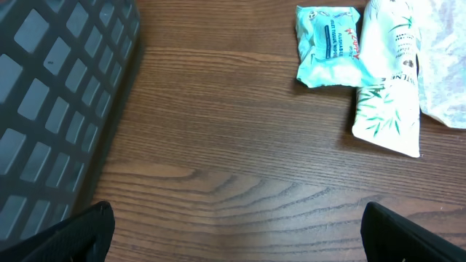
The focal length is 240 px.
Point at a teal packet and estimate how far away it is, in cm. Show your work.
Pixel: (330, 65)
Opposite edges: (299, 47), (358, 46)
Size in the image = sqrt((358 - 299)^2 + (47 - 46)^2) = 59 px
Physical size ≈ 6.7 cm
Distance = focal length * physical size / size in the image = 240 * 6.7 / 59 = 27.3 cm
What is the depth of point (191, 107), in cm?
28.1
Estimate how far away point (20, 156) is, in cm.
14.8
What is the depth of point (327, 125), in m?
0.26
